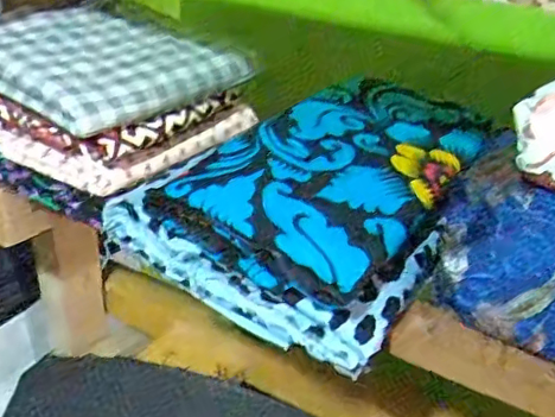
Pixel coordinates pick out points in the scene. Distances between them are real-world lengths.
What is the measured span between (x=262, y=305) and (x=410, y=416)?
27.1 cm

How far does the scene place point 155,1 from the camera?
2.614ft

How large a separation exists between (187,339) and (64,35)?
13.32 inches

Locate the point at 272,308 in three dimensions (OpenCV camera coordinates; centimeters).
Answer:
(-0.3, 6.0, 40.6)

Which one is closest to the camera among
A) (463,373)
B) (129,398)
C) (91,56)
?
(463,373)

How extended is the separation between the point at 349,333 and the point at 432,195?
118 millimetres

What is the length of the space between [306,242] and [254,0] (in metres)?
0.52

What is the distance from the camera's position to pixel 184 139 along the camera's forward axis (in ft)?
1.76

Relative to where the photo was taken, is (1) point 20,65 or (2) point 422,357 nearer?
(2) point 422,357

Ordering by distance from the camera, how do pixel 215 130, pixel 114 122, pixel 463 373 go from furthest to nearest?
pixel 215 130 → pixel 114 122 → pixel 463 373

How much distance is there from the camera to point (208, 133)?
56.2cm

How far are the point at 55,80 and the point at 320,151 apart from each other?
7.63 inches

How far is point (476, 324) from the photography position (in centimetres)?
41.0

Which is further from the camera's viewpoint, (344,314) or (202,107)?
(202,107)

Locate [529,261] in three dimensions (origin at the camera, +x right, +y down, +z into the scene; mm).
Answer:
(141, 30, 376)

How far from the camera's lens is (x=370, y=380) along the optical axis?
62.0 cm

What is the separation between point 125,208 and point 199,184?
6.1cm

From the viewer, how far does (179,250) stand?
0.43m

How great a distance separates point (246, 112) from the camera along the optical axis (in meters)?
0.59

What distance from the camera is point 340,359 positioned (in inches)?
15.55

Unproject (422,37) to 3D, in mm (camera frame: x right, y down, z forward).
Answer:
(144, -169, 664)

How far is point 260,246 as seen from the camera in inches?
15.37

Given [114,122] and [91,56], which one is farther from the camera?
[91,56]
